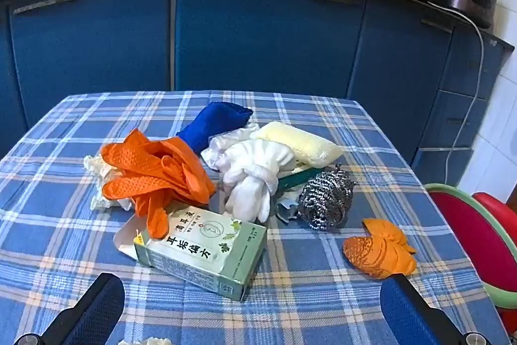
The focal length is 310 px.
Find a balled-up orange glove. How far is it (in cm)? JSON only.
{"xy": [380, 250], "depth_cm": 22.6}
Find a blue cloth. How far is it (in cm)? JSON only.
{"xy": [215, 123], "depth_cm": 32.8}
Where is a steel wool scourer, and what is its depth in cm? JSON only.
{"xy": [327, 198], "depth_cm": 25.1}
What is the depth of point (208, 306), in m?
0.199
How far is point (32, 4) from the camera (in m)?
0.423
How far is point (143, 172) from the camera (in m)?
0.222
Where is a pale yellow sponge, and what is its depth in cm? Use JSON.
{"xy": [297, 143], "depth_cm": 30.8}
